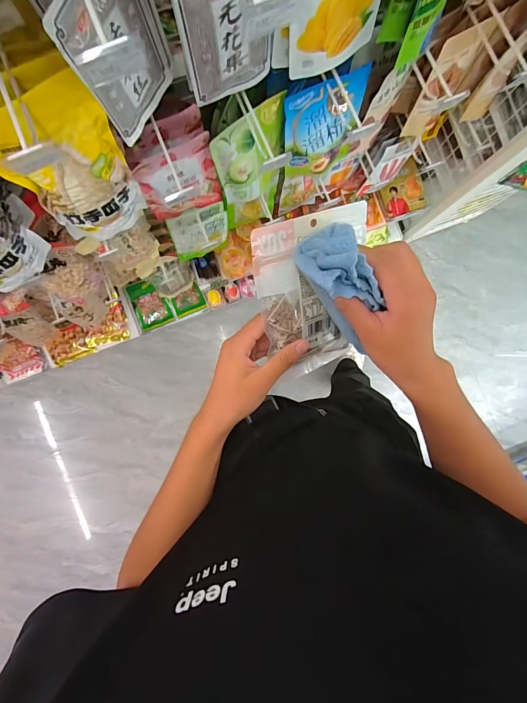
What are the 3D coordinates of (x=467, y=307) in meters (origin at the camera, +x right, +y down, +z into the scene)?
(0.987, -0.211, 1.641)

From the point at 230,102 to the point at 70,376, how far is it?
1.288 meters

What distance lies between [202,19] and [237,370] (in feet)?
1.434

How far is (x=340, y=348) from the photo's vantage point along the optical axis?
1.391 feet

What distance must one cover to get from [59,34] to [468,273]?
173.5cm

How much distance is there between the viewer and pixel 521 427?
1.629m

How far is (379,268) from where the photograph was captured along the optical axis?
299 millimetres

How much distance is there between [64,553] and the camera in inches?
59.65

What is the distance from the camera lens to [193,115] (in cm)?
62.9

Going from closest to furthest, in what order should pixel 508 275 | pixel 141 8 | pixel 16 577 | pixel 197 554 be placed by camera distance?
1. pixel 197 554
2. pixel 141 8
3. pixel 16 577
4. pixel 508 275

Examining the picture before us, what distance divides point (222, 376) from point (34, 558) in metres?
1.676

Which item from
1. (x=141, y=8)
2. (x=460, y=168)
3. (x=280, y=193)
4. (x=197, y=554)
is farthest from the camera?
(x=460, y=168)

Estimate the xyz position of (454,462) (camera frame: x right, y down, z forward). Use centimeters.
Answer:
(20.2, 11.7, 35.9)

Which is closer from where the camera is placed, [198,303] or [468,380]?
[198,303]

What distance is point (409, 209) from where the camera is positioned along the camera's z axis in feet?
4.253

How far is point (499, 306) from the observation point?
1.653m

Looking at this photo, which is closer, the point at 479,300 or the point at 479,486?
the point at 479,486

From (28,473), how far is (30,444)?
0.127 metres

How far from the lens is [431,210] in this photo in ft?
4.409

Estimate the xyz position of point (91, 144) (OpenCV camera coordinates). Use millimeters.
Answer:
(-251, -303, 495)

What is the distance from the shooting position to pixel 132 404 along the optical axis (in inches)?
62.69

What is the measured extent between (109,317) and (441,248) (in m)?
1.521

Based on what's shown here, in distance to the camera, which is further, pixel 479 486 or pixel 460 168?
pixel 460 168
